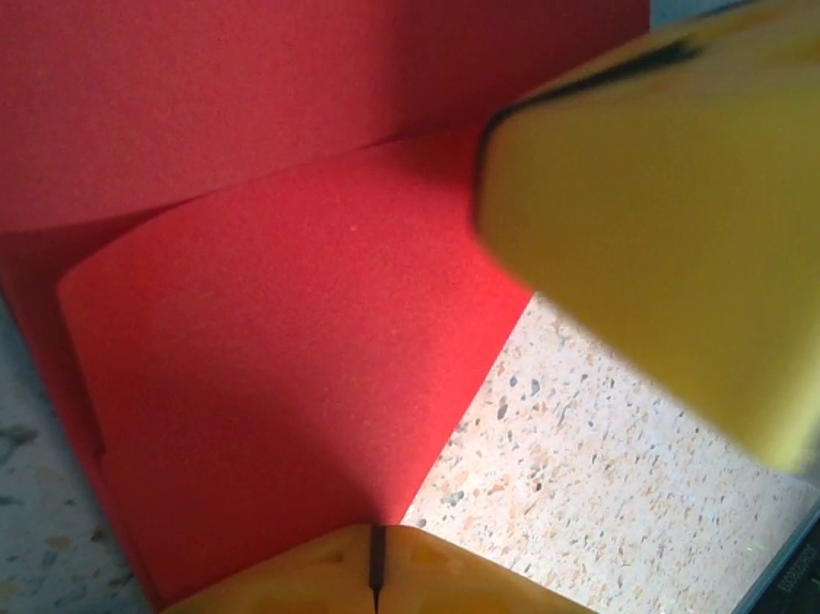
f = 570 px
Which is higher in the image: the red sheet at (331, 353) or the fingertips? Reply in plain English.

In the image, the red sheet at (331, 353) appears higher than the fingertips.

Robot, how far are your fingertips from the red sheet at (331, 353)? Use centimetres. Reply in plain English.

The straight-line distance between the gripper tips and the red sheet at (331, 353) is 3.8 cm.

